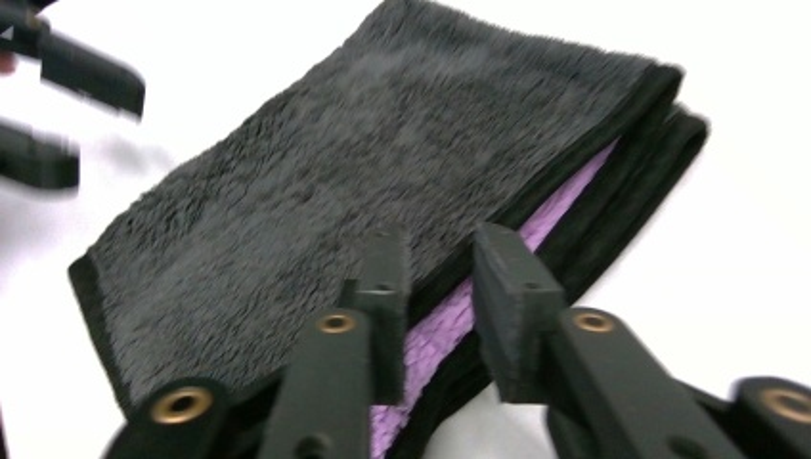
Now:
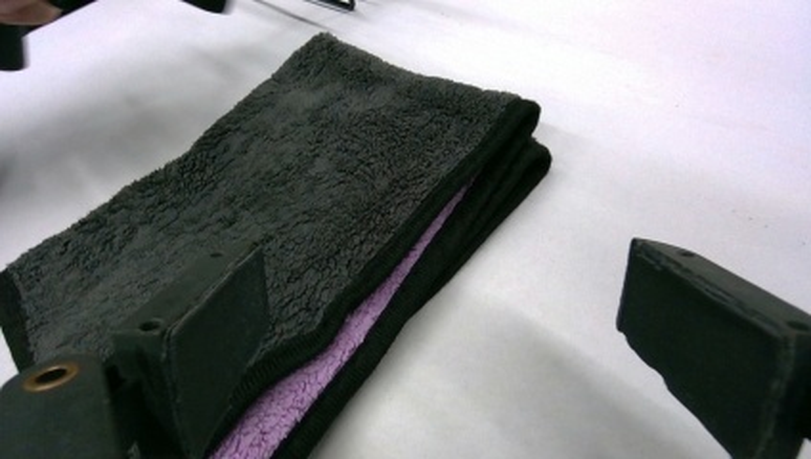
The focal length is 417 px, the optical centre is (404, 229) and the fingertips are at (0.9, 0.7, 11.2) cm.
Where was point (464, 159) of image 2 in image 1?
[589, 131]
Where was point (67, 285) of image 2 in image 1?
[141, 266]
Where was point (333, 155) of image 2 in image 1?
[422, 124]
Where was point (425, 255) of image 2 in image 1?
[547, 243]
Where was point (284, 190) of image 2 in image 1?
[365, 162]
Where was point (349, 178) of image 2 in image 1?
[444, 152]
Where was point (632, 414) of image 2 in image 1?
out of view
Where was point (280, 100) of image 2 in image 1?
[354, 64]
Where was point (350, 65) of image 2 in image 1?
[433, 24]
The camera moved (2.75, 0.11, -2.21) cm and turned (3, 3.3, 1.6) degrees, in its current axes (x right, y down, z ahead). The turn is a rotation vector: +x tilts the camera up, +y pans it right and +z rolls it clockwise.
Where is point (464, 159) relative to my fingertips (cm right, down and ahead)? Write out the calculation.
Same point in image 1: (589, 131)
Lens distortion: small
With the camera's turn undone = (589, 131) rotated by (-3, -3.3, -1.6) degrees = (557, 151)
Disparity in x = 557 - 464 = 93 px
Pixels from centre = 557 - 404 = 153 px
Depth = (focal length × move right - pixels from centre × move ahead) / disparity = (417 × 2.75 - 153 × (-2.21)) / 93 = (1146.75 - (-338.13)) / 93 = 1484.88 / 93 = 16.0 cm
Right of the camera = (x - centre x) × depth / focal length = (464 - 404) × 16.0 / 417 = 2.3 cm
Down from the camera = (y - centre y) × depth / focal length = (159 - 229) × 16.0 / 417 = -2.7 cm
From the fingertips = (right, down, depth) - fingertips = (2.3, -2.7, 16.0) - (0.9, 0.7, 11.2) = (1.4, -3.4, 4.8) cm
Between the fingers? no
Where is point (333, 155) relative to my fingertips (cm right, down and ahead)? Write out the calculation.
Same point in image 1: (422, 124)
Lens distortion: small
With the camera's turn undone = (422, 124) rotated by (-3, -3.3, -1.6) degrees = (395, 147)
Disparity in x = 395 - 333 = 62 px
Pixels from centre = 395 - 404 = -9 px
Depth = (focal length × move right - pixels from centre × move ahead) / disparity = (417 × 2.75 - (-9) × (-2.21)) / 62 = (1146.75 - 19.89) / 62 = 1126.86 / 62 = 18.2 cm
Right of the camera = (x - centre x) × depth / focal length = (333 - 404) × 18.2 / 417 = -3.1 cm
Down from the camera = (y - centre y) × depth / focal length = (155 - 229) × 18.2 / 417 = -3.2 cm
From the fingertips = (right, down, depth) - fingertips = (-3.1, -3.2, 18.2) - (0.9, 0.7, 11.2) = (-4.0, -3.9, 7.0) cm
Between the fingers? no
